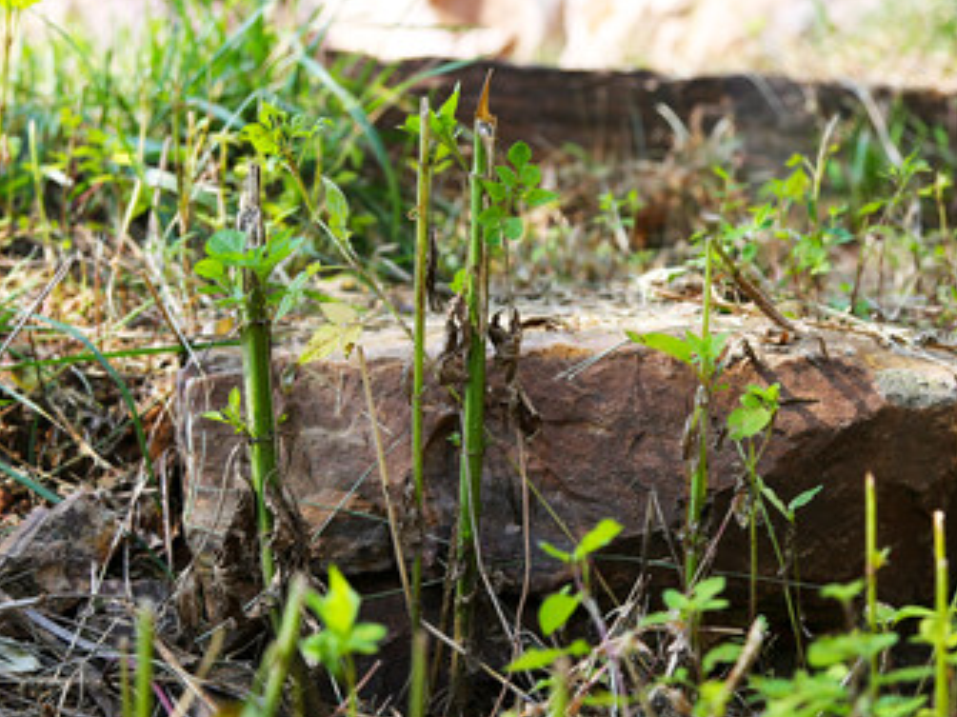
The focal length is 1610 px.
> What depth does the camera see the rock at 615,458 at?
Depth: 87.9 cm.
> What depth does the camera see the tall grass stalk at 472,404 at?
Depth: 76.2 cm.
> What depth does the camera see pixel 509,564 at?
Depth: 85.2 cm.
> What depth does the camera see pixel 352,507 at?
Depth: 85.9 cm.
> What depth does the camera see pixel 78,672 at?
Depth: 80.5 cm.
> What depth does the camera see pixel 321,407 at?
Depth: 88.5 cm.
